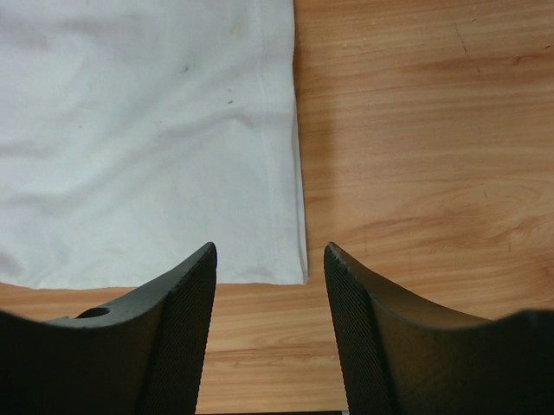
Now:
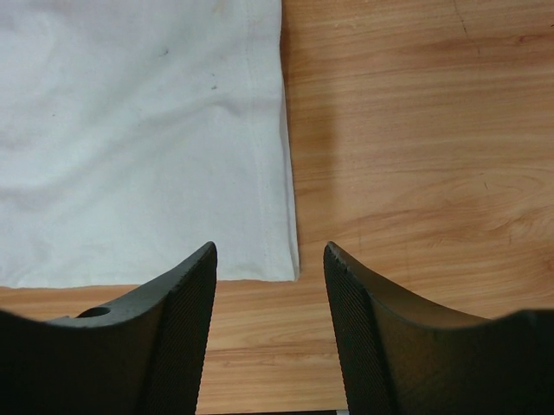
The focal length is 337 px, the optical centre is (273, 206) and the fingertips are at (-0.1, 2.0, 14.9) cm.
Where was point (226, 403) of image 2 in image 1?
[235, 403]
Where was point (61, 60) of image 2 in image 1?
[88, 76]
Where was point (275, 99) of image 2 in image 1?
[288, 113]
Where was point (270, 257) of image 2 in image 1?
[280, 262]
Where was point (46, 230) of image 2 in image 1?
[68, 234]
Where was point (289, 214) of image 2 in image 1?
[299, 221]
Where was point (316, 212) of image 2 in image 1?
[324, 219]
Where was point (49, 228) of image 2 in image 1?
[71, 233]
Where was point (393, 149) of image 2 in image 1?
[398, 160]
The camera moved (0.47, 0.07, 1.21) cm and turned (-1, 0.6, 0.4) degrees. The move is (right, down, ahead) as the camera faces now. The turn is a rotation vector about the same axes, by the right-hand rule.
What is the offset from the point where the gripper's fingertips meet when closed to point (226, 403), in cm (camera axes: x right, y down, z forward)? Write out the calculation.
In image 1: (235, 403)
Lens distortion: small
Without the rotation = (235, 403) rotated by (1, -0.6, -0.4) degrees = (233, 396)
Parallax in x = 233 - 226 = 7 px, too small to triangulate
Estimated depth ≈ 27.4 cm
Right of the camera ≈ -3.9 cm
Down from the camera ≈ 16.3 cm
From the fingertips = (right, down, depth) - fingertips = (-3.9, 16.3, 27.4) - (-0.1, 2.0, 14.9) = (-3.8, 14.3, 12.5) cm
If I closed now, would that point be between the fingertips? no
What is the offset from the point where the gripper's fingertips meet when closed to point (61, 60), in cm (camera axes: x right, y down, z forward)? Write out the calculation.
In image 1: (88, 76)
Lens distortion: small
Without the rotation = (88, 76) rotated by (1, -0.6, -0.4) degrees = (81, 70)
Parallax in x = 81 - 61 = 20 px
Pixels from centre = 81 - 273 = -192 px
Depth = (focal length × move right - pixels from centre × move ahead) / parallax = (337 × 0.47 - (-192) × 1.21) / 20 = (158.39 - (-232.32)) / 20 = 390.71 / 20 = 19.5 cm
Right of the camera ≈ -12.5 cm
Down from the camera ≈ -8.6 cm
From the fingertips = (right, down, depth) - fingertips = (-12.5, -8.6, 19.5) - (-0.1, 2.0, 14.9) = (-12.4, -10.6, 4.6) cm
If I closed now, would that point be between the fingertips? no
